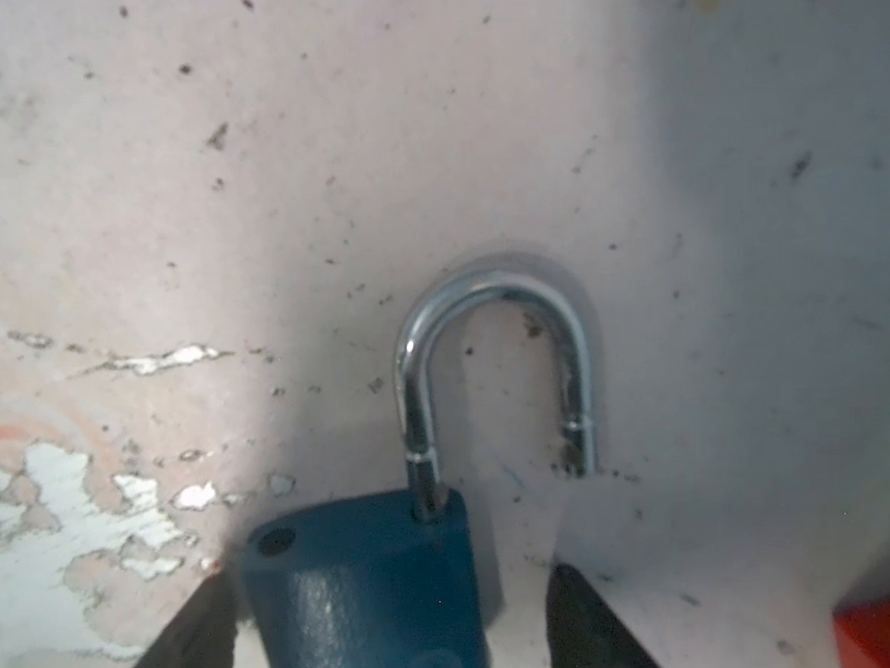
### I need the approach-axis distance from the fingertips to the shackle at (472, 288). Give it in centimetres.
1.2 cm.

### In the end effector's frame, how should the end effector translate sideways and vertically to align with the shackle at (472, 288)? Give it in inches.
0.6 in right; 2.0 in up.

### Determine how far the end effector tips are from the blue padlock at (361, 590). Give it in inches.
0.6 in.

